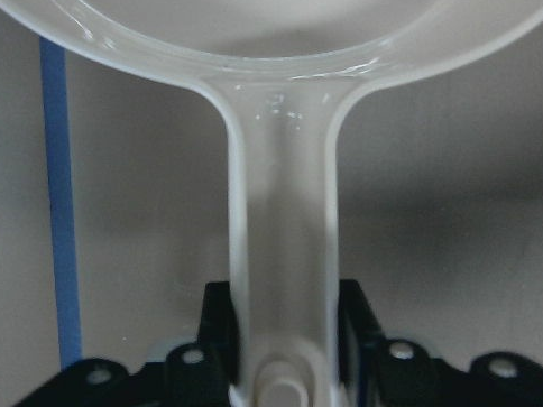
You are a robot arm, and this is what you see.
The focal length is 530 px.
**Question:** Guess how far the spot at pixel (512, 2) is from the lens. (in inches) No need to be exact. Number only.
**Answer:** 7

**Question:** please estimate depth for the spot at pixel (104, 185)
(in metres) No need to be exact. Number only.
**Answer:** 0.22

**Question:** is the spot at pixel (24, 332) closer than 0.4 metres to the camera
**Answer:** yep

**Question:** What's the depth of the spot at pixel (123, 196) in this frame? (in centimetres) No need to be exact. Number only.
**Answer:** 23

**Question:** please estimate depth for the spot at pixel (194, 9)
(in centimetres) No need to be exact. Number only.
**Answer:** 20

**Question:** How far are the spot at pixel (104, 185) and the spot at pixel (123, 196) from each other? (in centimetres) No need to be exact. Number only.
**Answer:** 1

